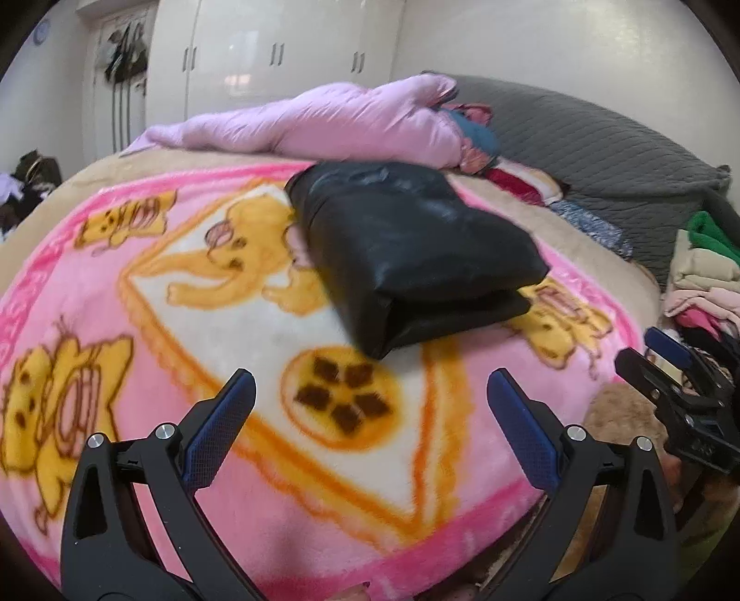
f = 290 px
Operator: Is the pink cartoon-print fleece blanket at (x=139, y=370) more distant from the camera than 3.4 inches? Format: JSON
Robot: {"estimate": true}
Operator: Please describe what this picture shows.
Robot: A robotic or hand-held gripper faces a bed covered with a pink cartoon-print blanket, on which a folded black item rests, with bedding, clothing and white cabinets in the background.
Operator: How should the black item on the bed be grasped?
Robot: By a folded edge, gently.
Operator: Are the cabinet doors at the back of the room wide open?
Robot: No, the cabinet doors are closed.
